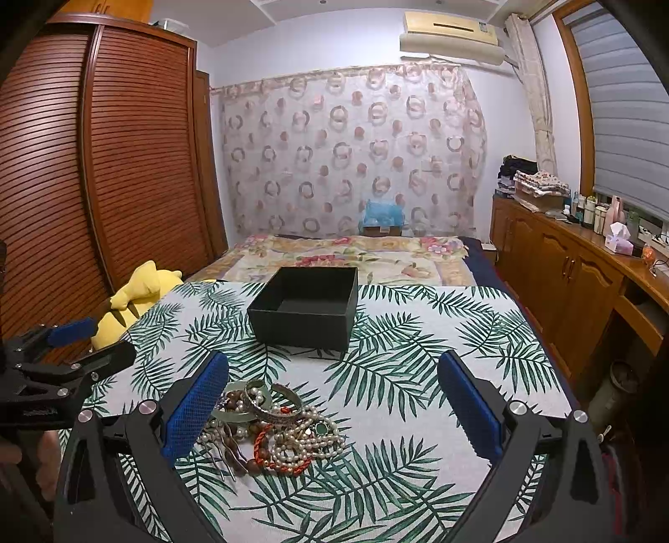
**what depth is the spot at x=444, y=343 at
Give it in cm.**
roughly 30.9 cm

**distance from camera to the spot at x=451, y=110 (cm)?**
roughly 158.0 cm

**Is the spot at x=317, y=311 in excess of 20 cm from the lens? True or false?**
true

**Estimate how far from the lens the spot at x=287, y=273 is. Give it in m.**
roughly 0.417 m

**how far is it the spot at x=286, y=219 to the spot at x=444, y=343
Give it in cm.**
roughly 215.3 cm

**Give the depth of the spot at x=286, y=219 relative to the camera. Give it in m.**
roughly 2.279 m

